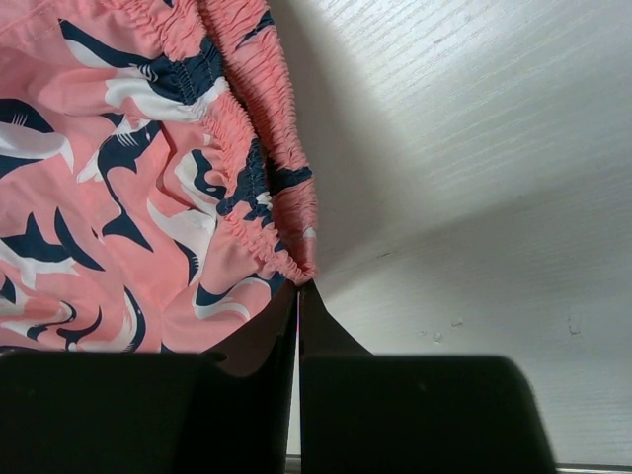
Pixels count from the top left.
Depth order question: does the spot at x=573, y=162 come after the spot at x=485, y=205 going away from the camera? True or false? false
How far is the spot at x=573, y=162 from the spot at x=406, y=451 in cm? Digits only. 14.7
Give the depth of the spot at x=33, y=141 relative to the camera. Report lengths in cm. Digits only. 19.8
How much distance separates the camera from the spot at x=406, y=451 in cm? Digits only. 2.9
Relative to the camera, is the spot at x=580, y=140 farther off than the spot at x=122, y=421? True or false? true
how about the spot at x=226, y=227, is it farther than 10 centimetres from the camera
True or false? true
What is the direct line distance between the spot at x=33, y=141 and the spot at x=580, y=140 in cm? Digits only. 24.9
